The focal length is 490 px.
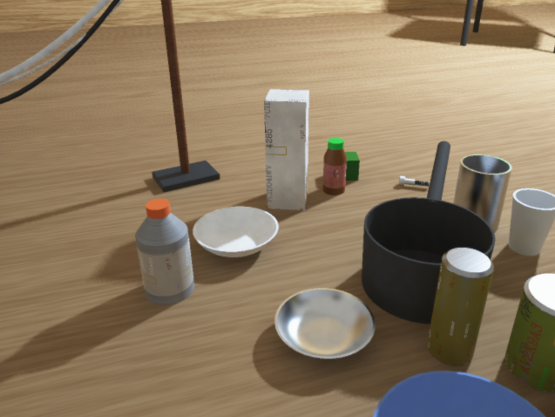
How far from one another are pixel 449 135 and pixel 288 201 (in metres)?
0.544

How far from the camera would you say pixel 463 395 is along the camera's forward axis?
0.501 meters

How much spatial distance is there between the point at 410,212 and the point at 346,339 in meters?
0.235

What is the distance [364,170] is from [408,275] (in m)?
0.460

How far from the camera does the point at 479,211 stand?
78.8 cm

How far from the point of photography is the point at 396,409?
486 millimetres

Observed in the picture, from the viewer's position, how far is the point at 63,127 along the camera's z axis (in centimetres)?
128.0

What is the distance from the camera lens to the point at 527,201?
30.06 inches

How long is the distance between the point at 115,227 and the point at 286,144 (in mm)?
326

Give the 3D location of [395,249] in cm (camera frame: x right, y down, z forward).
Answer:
(18.6, 6.3, 76.2)

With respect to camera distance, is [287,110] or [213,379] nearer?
[213,379]

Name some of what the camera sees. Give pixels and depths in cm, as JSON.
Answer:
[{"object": "bottle", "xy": [335, 167], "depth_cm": 90.6}, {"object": "cup", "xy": [531, 220], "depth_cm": 71.7}]

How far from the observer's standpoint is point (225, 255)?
2.399 ft

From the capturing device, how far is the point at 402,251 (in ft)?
2.498

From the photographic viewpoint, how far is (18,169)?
1.057 metres

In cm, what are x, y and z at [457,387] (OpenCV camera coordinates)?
(18.5, 18.3, 50.3)
